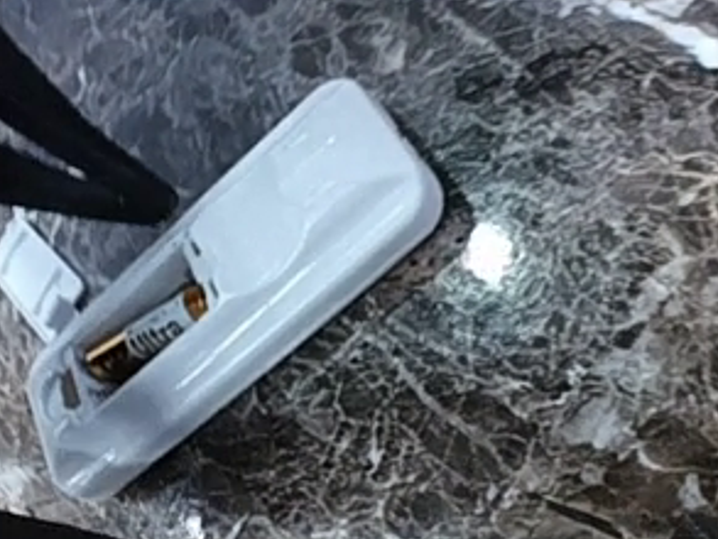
So how far away from us is the remote at (265,256) in this picture? Report lengths in metres.

0.197 m

What margin of depth does point (256,28) have over point (361,498)? Report lengths in metres.

0.063 m

Give the 3D distance separating point (256,28) and the remote at (265,256). Report lengths in metres.

0.089 m

What's the camera depth reading for point (645,177)? Report lengths in metres.

0.172 m

Find the depth of point (454,256). Report lengths in metres.

0.192 m

